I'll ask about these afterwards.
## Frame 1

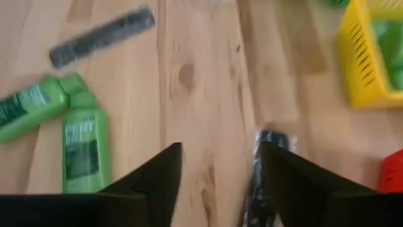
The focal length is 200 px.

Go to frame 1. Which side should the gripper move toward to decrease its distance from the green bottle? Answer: Right
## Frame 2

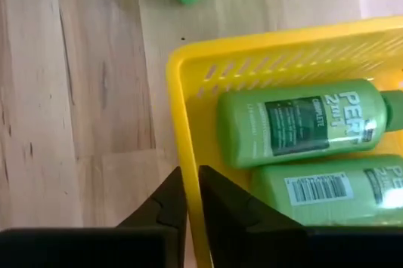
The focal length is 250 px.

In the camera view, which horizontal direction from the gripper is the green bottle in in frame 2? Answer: Right
